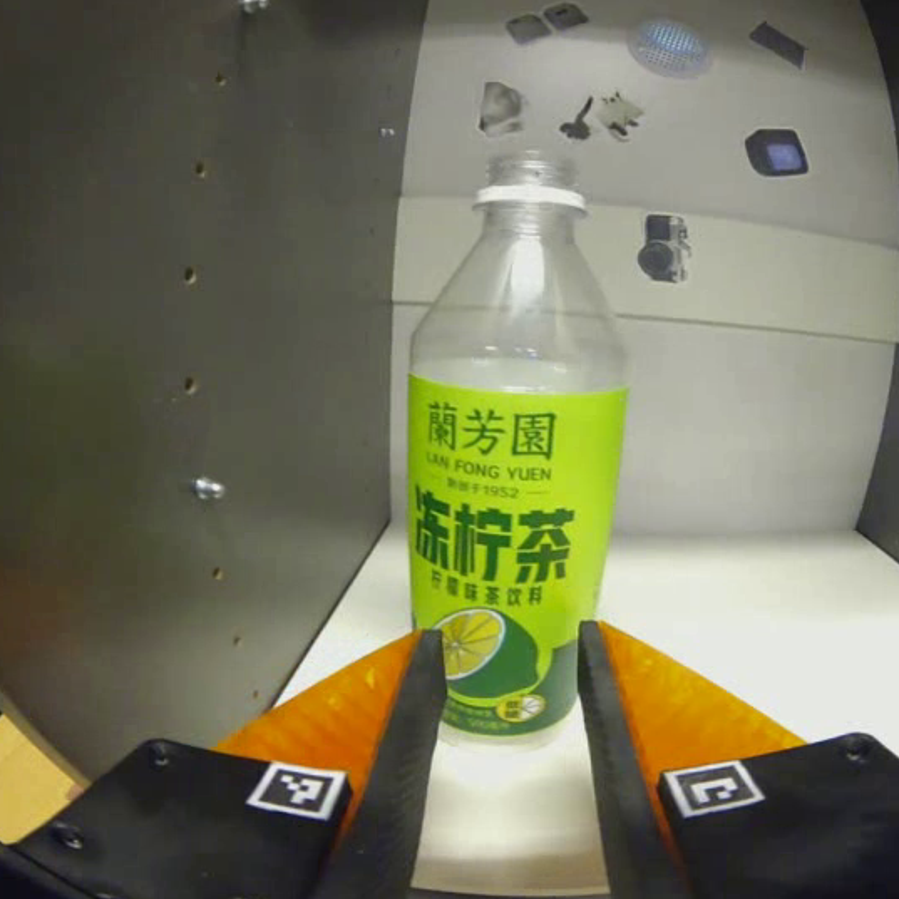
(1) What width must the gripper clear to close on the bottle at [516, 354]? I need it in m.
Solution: Approximately 0.055 metres
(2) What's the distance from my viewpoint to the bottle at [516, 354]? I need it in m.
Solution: Approximately 0.126 metres
